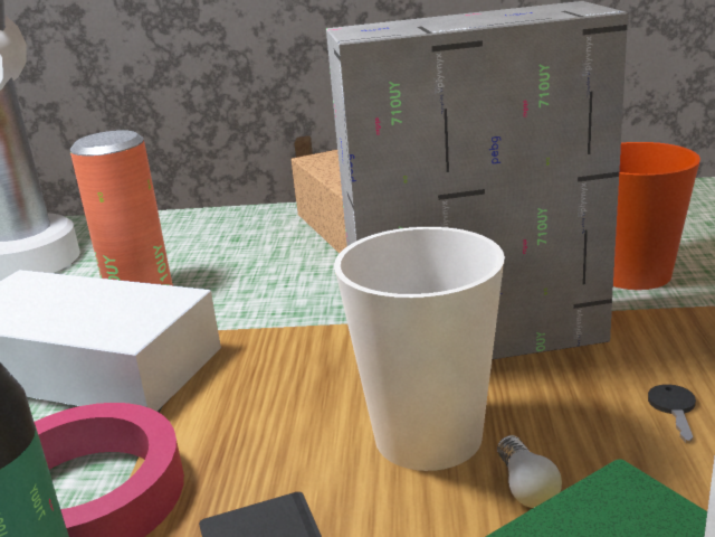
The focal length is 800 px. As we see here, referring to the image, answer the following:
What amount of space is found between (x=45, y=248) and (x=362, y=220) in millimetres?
357

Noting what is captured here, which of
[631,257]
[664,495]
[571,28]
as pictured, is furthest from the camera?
[631,257]

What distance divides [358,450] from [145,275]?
10.00 inches

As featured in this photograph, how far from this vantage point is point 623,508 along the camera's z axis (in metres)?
0.331

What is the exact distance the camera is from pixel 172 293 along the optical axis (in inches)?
21.28

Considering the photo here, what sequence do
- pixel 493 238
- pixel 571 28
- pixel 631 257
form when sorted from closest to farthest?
1. pixel 571 28
2. pixel 493 238
3. pixel 631 257

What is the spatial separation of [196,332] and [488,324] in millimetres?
217

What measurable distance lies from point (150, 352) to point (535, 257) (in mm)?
240

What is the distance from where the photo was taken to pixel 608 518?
0.327 meters

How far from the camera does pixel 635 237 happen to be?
1.878ft

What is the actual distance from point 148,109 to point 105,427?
2330 millimetres

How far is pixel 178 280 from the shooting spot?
679 millimetres

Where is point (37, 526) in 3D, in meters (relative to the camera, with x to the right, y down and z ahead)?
(-0.126, 0.102, 0.318)

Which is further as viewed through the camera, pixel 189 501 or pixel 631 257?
pixel 631 257

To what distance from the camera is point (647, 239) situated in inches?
22.50

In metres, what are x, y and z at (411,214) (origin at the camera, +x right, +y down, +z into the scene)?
(0.032, -0.032, 0.468)

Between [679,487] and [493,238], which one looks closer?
[679,487]

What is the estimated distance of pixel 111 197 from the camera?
58.5 cm

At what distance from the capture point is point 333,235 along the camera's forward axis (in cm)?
70.4

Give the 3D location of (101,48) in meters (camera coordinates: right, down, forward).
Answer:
(-0.810, -0.694, 2.543)

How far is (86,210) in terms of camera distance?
59.9 centimetres

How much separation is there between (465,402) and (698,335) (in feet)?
0.680

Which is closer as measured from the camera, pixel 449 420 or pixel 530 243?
pixel 449 420
